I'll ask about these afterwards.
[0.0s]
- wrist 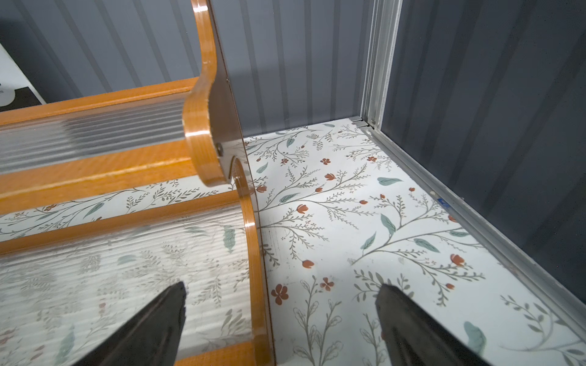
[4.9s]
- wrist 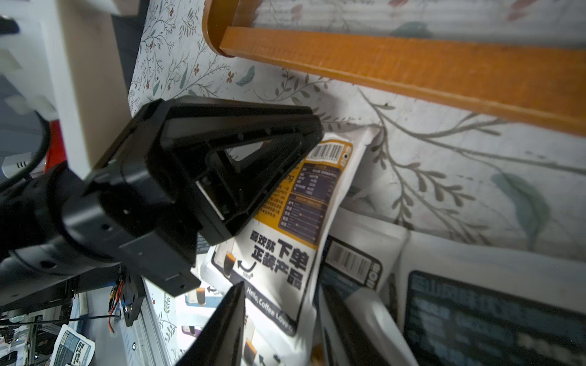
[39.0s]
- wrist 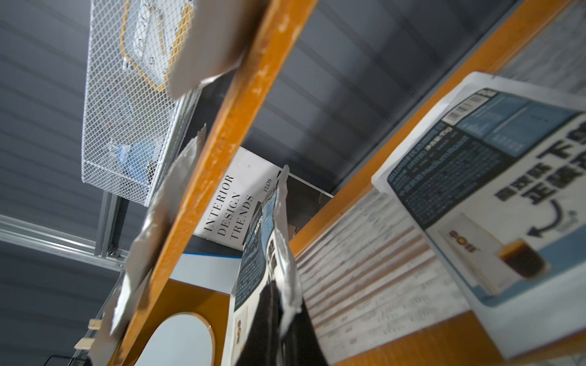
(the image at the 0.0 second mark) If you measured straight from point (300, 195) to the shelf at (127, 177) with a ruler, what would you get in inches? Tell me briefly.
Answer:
About 8.9 inches, straight-line.
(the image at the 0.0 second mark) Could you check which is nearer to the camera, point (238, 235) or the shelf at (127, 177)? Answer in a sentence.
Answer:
The shelf at (127, 177) is the nearer one.
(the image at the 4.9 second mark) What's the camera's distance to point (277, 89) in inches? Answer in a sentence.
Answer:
It's roughly 6.6 inches from the lens.
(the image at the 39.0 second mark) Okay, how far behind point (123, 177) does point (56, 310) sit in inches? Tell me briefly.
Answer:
by 7.7 inches
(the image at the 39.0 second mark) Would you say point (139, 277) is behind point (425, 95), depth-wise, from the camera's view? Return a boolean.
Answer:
false
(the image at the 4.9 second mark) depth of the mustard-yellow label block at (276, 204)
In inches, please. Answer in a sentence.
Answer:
The camera is 4.8 inches from the mustard-yellow label block at (276, 204).
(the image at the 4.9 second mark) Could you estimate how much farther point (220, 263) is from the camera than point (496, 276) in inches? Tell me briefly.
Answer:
2.1 inches, approximately.
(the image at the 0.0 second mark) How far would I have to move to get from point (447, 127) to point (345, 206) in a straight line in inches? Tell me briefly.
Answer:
About 8.0 inches apart.
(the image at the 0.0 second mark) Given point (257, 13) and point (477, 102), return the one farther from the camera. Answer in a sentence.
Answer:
Point (257, 13) is the more distant one.
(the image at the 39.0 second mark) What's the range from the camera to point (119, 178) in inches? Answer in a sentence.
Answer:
The depth is 13.6 inches.
